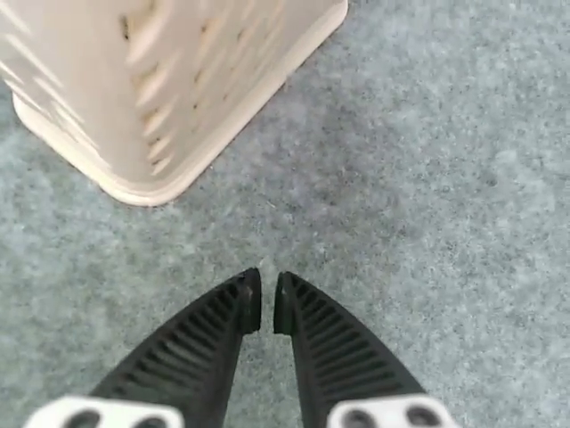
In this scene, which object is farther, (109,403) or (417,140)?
(417,140)

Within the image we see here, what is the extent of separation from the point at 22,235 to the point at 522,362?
0.20 metres

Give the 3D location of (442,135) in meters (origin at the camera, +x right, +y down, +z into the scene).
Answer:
(0.074, -0.035, 0.186)

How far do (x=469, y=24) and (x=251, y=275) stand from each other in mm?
175

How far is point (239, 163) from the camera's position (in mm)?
161

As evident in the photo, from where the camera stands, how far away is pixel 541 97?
0.676ft

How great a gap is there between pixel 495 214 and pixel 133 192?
154 mm

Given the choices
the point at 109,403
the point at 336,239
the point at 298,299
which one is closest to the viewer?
the point at 109,403

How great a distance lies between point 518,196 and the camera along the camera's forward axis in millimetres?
188

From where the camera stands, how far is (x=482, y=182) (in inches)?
7.30

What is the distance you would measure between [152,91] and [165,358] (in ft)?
0.19

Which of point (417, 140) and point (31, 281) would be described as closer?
point (31, 281)

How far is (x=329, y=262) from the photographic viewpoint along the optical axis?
0.16 meters

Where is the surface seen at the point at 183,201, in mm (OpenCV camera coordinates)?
(-37, -4, 152)

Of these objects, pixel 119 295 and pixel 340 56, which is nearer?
pixel 119 295

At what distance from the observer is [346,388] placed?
0.275 feet

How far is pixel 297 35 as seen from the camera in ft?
0.53

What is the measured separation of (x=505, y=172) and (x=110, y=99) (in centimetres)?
17.5

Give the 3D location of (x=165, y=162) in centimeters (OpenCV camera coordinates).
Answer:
(-3.7, -1.6, 12.9)

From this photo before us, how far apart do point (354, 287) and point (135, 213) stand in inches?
3.47

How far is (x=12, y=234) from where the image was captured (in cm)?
13.7

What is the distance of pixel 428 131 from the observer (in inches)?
7.28

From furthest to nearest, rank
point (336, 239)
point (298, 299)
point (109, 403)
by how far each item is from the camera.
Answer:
1. point (336, 239)
2. point (298, 299)
3. point (109, 403)
